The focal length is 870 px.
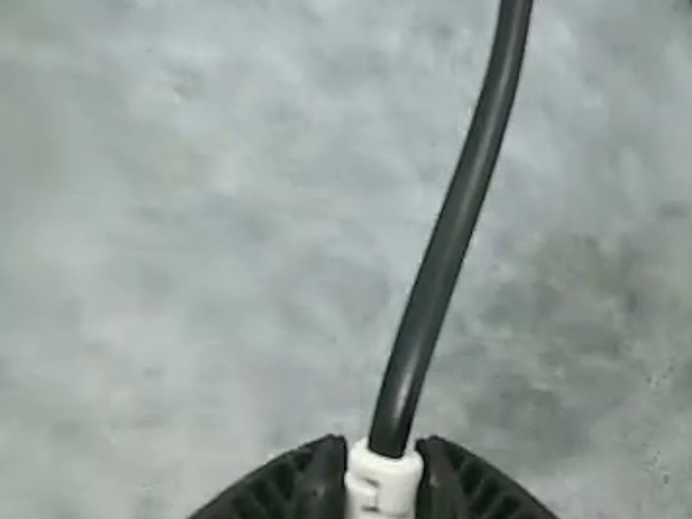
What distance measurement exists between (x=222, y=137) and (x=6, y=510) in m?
0.085

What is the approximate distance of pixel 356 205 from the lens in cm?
16.5

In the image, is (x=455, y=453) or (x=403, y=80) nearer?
(x=455, y=453)

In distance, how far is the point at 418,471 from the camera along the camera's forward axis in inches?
4.71

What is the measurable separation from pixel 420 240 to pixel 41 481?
3.45 inches

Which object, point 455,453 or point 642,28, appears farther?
point 642,28

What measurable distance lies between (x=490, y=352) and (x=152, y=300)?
0.214 feet

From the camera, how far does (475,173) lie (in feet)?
0.515

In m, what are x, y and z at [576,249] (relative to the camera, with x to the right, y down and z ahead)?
(0.044, -0.002, 0.166)

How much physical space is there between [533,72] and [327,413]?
7.6 centimetres

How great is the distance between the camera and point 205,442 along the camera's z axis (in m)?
0.174

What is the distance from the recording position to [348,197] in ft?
0.540

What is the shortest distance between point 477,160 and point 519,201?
0.013 m

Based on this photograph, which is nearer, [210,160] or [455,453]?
[455,453]

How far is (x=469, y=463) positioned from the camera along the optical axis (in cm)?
11.9

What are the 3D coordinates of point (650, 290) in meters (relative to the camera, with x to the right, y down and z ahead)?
(0.060, 0.006, 0.167)

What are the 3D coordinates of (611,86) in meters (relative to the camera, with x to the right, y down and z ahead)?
(0.049, -0.032, 0.160)

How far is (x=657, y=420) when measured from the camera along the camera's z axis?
17.2 centimetres

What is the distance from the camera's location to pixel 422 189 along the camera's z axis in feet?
0.538

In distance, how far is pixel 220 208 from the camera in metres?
0.166

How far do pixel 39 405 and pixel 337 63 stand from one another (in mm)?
86
